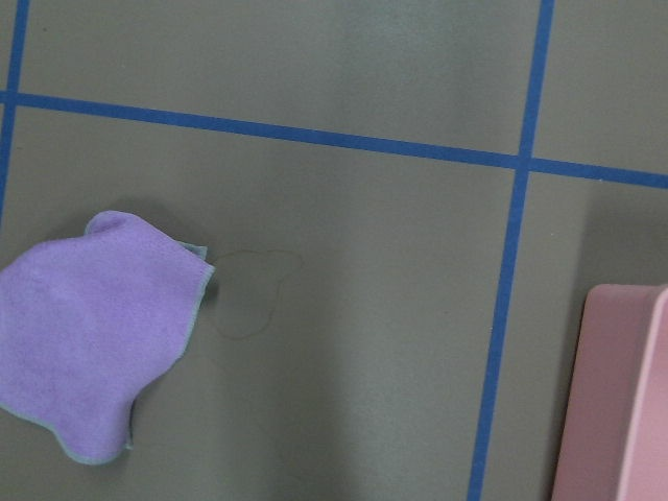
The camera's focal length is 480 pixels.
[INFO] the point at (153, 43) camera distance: 0.375 m
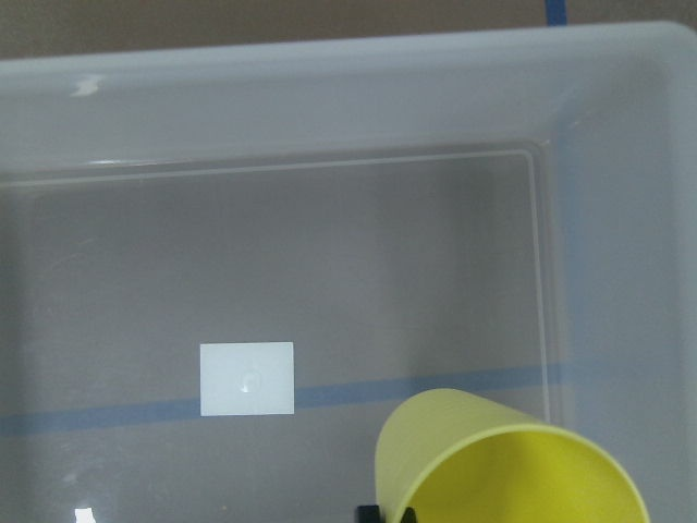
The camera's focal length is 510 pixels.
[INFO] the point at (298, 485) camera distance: 0.241 m
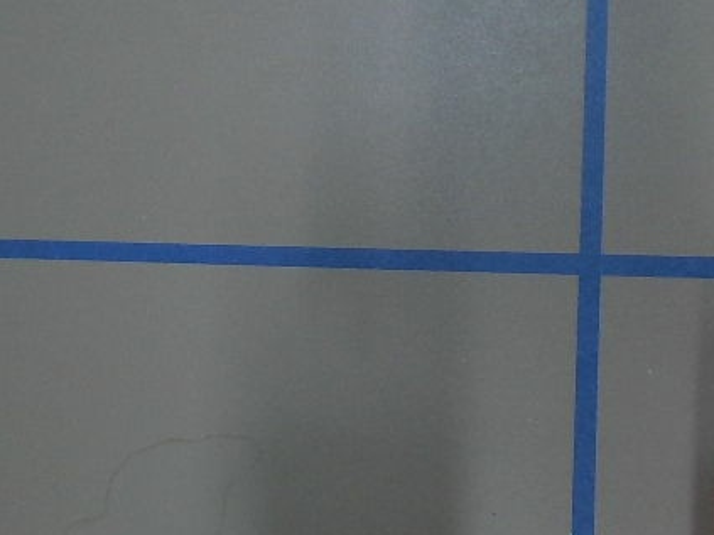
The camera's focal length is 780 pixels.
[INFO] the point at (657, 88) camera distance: 0.376 m
